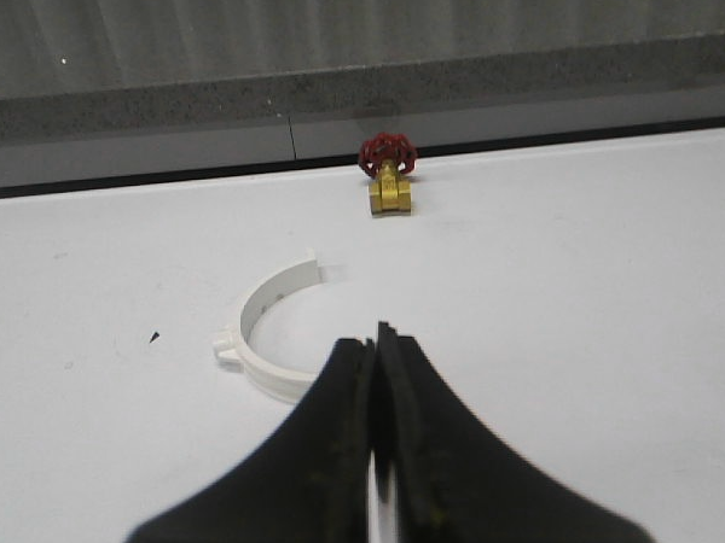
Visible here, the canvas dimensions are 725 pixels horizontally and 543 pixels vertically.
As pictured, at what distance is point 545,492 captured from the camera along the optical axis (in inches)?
2.71

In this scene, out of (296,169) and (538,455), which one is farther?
(296,169)

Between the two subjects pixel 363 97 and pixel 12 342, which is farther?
pixel 363 97

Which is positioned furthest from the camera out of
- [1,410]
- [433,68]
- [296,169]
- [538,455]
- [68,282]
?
[296,169]

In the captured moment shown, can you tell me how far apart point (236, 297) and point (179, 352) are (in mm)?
59

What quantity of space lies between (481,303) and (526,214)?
0.391 feet

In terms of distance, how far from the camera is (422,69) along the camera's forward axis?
0.52m

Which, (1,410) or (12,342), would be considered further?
(12,342)

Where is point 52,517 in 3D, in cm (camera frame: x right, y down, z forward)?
(-14.5, 11.5, 28.8)

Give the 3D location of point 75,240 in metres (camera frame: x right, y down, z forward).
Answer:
(-0.238, -0.026, 0.499)

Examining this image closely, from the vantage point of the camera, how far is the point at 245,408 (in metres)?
0.33

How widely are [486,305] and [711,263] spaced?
155 millimetres

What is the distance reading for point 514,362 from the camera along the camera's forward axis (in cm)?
34.0

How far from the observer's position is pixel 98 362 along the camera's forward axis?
374 millimetres

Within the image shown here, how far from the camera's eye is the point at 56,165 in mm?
569

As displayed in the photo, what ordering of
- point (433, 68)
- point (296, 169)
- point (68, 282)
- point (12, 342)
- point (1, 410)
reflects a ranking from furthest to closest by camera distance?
point (296, 169), point (433, 68), point (68, 282), point (12, 342), point (1, 410)

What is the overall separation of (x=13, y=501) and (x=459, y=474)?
0.988 ft

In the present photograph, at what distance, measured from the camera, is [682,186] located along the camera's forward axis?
479mm

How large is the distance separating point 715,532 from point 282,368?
21.4cm

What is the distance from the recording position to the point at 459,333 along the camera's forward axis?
36.4cm

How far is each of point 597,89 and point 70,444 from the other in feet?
1.65

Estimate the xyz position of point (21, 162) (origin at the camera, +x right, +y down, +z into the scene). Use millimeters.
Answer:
(-321, -103, 564)

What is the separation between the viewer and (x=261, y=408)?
0.33 meters
